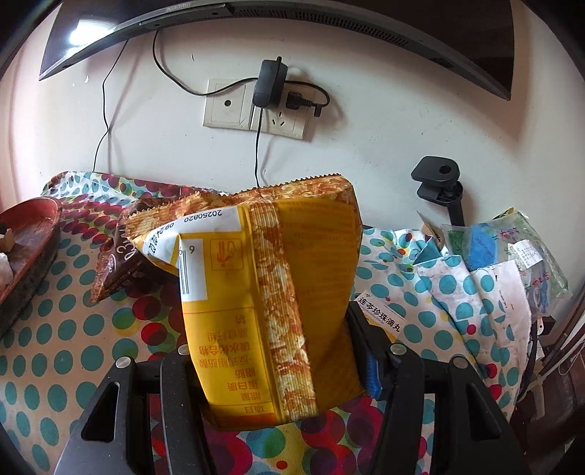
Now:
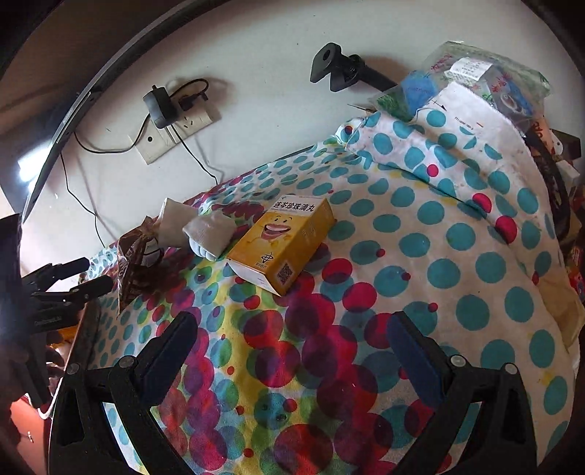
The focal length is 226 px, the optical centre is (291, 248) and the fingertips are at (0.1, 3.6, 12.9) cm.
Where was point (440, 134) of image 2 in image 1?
[484, 298]
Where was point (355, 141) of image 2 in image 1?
[428, 267]
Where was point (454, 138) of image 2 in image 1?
[491, 307]
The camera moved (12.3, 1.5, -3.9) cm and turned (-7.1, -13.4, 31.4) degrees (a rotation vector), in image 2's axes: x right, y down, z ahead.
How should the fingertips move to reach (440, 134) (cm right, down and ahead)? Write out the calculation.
In image 1: (484, 298)
Lens distortion: too large to triangulate
Depth by eye ≈ 18.4 cm
Right of the camera ≈ 16.3 cm
Down from the camera ≈ -12.5 cm
From the fingertips = (right, down, depth) - fingertips = (16.3, -12.5, 18.4) - (0.1, 3.6, 12.9) = (16.2, -16.1, 5.5) cm
Would closing now pinch that exact spot? no
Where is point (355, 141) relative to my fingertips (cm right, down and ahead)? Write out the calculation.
In image 1: (428, 267)
Lens distortion: too large to triangulate
Depth by eye ≈ 23.2 cm
Right of the camera ≈ 7.4 cm
Down from the camera ≈ -12.3 cm
From the fingertips = (right, down, depth) - fingertips = (7.4, -12.3, 23.2) - (0.1, 3.6, 12.9) = (7.3, -15.9, 10.3) cm
Would closing now pinch that exact spot? no
